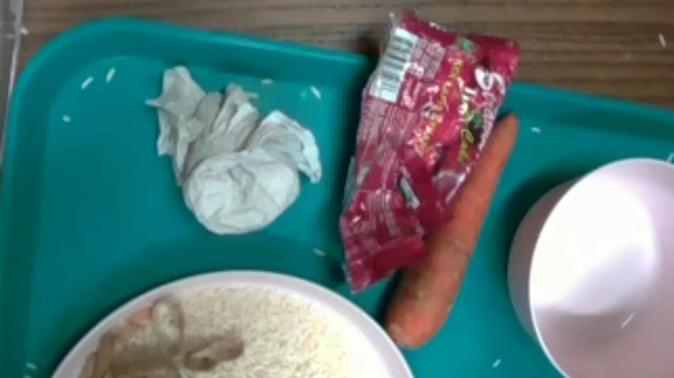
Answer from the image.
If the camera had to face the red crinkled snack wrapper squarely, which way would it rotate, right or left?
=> right
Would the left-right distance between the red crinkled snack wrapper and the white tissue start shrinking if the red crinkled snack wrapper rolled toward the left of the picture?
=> yes
